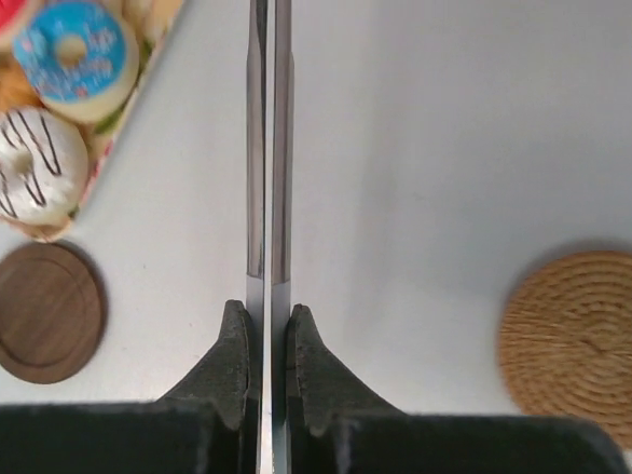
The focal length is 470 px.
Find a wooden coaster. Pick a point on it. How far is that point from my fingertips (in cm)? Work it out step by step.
Where the fingertips would meet: at (276, 312), depth ≈ 14.9 cm
Wooden coaster: at (43, 301), depth ≈ 29.3 cm
Forward = object depth - fingertip depth = 29.3 - 14.9 = 14.4 cm
Right of the fingertips ≈ -14.9 cm
Down from the fingertips ≈ 1.0 cm
Straight-line distance = √(forward² + right² + down²) = √(14.4² + (-14.9)² + 1.0²) = 20.7 cm
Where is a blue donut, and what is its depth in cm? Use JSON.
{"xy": [81, 21], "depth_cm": 26.0}
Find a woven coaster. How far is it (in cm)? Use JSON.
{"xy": [605, 326], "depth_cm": 23.1}
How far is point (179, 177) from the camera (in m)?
0.284
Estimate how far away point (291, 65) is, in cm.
27.3
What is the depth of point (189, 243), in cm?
28.2
